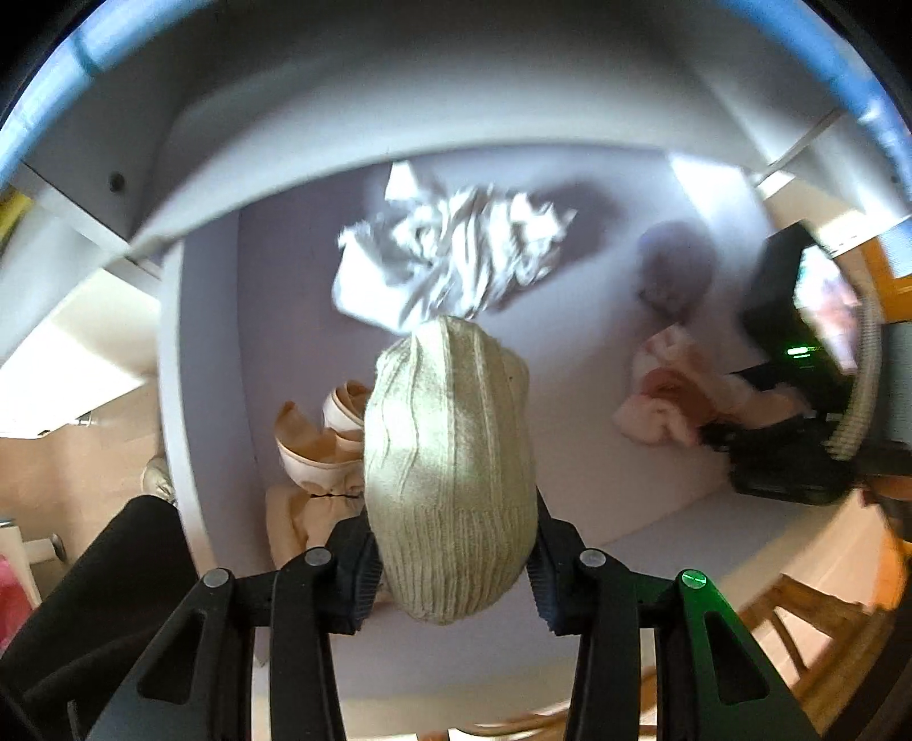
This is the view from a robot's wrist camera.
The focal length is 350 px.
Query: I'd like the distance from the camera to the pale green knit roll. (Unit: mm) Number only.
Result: 80
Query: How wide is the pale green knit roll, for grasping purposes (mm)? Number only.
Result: 44
